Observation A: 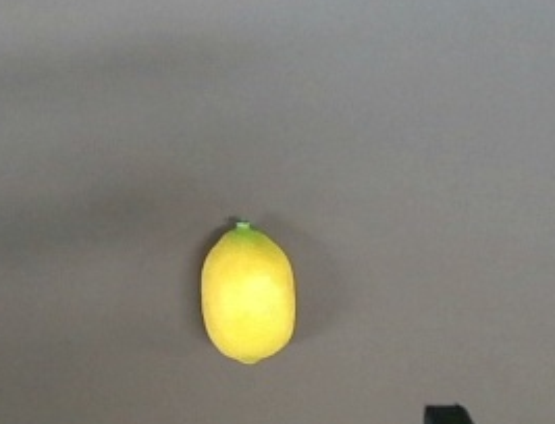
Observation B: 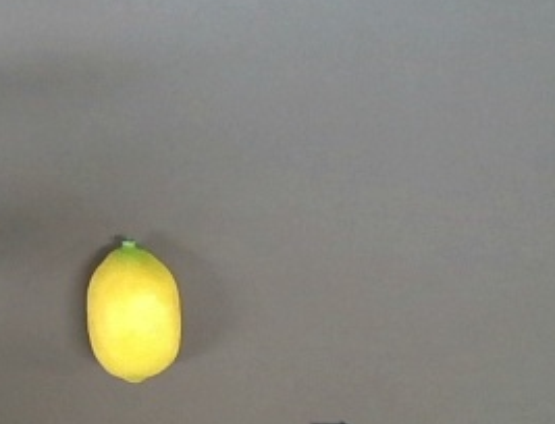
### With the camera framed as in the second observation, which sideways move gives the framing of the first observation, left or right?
left

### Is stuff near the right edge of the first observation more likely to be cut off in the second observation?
no

